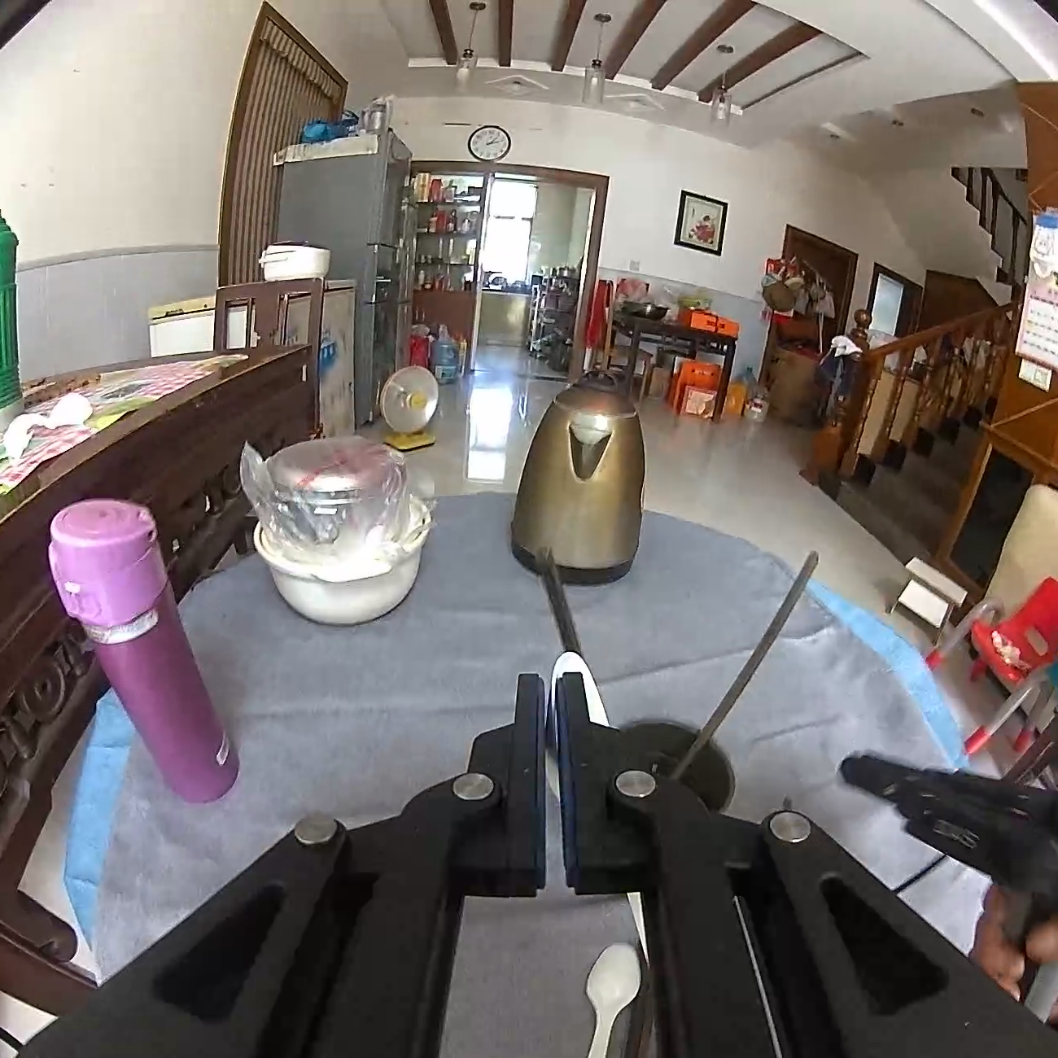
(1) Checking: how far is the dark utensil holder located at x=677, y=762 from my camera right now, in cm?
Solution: 27.0
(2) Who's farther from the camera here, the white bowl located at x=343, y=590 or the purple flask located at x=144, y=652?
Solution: white bowl
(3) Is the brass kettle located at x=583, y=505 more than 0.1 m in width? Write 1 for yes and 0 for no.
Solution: 1
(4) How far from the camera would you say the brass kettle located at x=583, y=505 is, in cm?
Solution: 53.0
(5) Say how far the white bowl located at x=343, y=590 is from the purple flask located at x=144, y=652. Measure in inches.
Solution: 8.9
